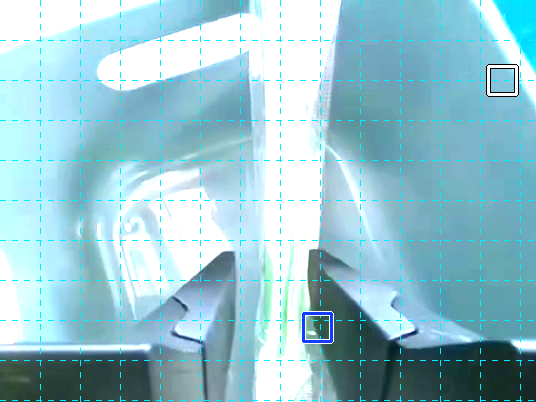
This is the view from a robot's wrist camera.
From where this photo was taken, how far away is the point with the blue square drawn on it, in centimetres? Around 9.5 cm.
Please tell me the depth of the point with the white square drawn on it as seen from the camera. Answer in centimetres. Its depth is about 10.0 cm.
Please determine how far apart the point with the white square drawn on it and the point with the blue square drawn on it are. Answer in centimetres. approx 8.2 cm
